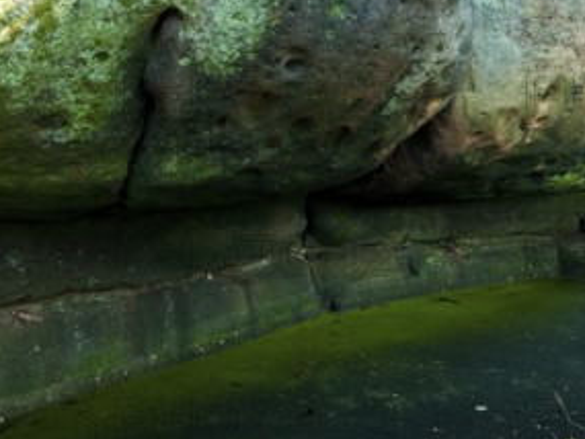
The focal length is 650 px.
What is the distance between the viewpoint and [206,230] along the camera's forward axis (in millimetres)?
6271

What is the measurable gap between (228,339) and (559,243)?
525cm

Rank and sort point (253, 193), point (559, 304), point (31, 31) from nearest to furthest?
point (31, 31) → point (253, 193) → point (559, 304)

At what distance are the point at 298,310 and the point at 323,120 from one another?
231 centimetres

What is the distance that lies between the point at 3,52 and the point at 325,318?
419cm

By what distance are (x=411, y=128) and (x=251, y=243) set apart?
1.96m

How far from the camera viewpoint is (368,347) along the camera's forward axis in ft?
20.0

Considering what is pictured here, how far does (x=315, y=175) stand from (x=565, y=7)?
11.1 feet

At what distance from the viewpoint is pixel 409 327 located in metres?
6.67

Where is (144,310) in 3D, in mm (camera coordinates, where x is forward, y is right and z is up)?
(5737, -1257, -762)

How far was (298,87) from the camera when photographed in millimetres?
4776

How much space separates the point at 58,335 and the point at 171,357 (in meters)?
0.98

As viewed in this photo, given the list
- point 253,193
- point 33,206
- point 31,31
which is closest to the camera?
point 31,31

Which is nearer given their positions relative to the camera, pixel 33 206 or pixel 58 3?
pixel 58 3

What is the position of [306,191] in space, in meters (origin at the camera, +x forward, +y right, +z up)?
(6.43, 0.15, 0.28)

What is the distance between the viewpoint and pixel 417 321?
6.86 metres

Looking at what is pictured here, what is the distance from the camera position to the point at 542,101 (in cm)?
678

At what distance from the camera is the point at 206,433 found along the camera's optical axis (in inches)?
182

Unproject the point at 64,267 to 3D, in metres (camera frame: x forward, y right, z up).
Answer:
(5.46, -1.85, -0.38)

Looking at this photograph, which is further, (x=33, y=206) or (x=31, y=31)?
(x=33, y=206)

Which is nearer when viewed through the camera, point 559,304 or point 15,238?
point 15,238

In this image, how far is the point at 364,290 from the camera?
7345 millimetres

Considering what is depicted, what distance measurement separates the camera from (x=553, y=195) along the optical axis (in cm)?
888
